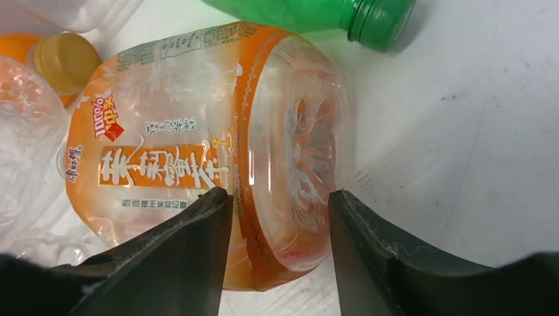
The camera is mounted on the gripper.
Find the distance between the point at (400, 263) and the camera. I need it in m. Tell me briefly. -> The point at (400, 263) appears at a camera distance of 0.068 metres.
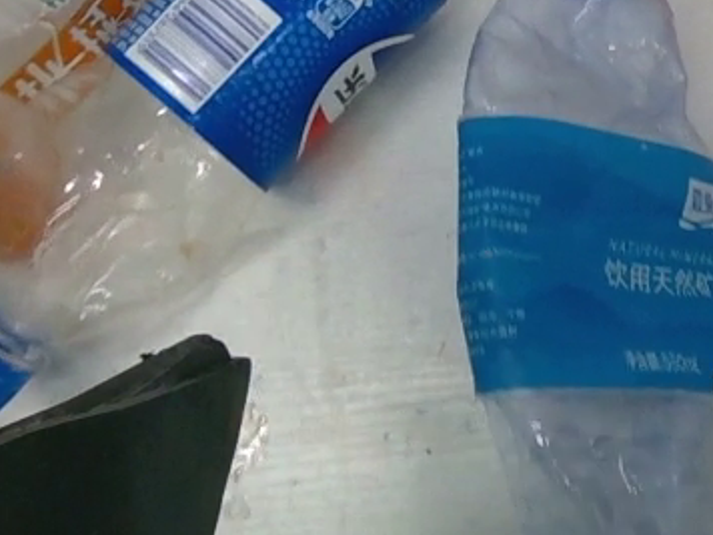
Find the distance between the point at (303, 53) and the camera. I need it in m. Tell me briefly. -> The point at (303, 53) appears at a camera distance of 0.228 metres.
